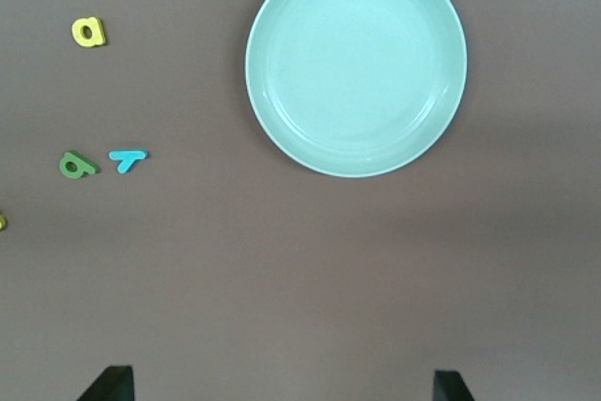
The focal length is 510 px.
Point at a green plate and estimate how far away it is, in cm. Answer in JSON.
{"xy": [358, 63], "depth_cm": 47.3}
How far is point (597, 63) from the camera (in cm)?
48.4
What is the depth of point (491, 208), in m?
0.531
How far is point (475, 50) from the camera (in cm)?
47.6
